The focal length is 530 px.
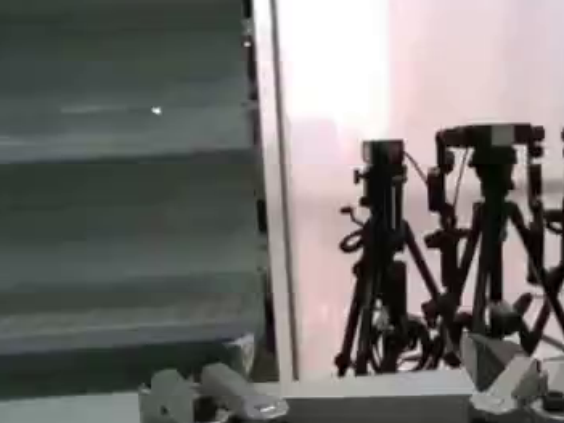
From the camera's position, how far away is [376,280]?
112.3 centimetres

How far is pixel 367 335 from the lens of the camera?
3.664 ft

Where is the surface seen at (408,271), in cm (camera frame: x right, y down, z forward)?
(30.9, 14.4, 126.2)

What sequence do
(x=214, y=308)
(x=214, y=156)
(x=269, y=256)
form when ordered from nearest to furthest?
(x=269, y=256), (x=214, y=308), (x=214, y=156)

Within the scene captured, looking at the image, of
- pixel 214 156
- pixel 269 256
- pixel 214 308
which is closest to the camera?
pixel 269 256

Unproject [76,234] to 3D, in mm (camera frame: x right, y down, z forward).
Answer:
(-523, 61, 1443)

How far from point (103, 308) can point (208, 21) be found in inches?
29.58

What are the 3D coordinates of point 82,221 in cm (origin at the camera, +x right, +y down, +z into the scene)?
(-50.5, 2.7, 143.9)

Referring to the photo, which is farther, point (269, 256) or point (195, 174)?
point (195, 174)

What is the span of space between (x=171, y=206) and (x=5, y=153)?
432 mm

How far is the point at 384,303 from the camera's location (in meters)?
1.070

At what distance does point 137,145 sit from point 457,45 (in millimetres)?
1006

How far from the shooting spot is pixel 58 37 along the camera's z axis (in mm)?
1438

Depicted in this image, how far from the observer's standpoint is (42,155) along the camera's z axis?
41.78 inches

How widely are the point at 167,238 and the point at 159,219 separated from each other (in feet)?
0.175

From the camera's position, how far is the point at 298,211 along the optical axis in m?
1.523

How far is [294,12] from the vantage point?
152.5cm

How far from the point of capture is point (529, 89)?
1561 mm

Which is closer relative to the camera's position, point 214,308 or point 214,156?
point 214,308

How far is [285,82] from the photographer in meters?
1.510

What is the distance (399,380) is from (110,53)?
46.48 inches

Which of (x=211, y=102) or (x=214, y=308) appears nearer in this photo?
(x=214, y=308)

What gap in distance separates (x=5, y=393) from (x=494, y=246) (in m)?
1.297
